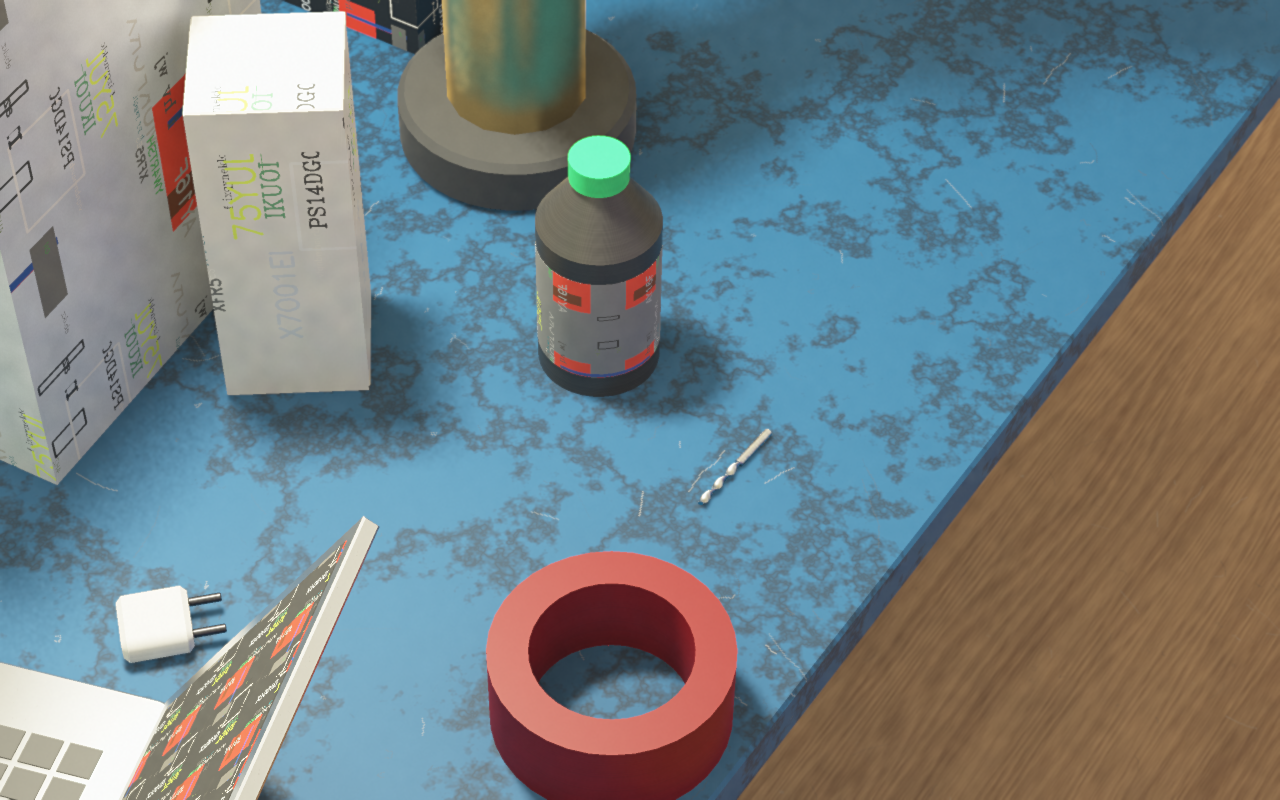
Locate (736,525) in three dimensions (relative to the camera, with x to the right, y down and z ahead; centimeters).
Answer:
(4.8, 6.2, 128.3)

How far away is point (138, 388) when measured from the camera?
133.4 cm

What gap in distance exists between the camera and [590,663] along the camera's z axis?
122.6cm

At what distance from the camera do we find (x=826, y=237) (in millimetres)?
1419

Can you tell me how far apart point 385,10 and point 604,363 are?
1.001 feet

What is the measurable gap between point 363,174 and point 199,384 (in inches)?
6.90

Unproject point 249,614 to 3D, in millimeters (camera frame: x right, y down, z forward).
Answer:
(-187, 103, 1243)

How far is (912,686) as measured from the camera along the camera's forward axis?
2.028 meters

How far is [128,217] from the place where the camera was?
126.3 centimetres

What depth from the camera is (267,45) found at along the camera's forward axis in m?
1.224

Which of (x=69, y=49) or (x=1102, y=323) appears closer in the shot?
(x=69, y=49)

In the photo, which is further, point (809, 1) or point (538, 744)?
point (809, 1)

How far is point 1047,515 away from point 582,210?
974 mm

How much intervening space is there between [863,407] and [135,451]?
1.221 ft

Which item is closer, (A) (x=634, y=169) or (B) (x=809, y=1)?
(A) (x=634, y=169)

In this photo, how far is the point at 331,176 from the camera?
122.6 cm

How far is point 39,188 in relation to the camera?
1.181 meters
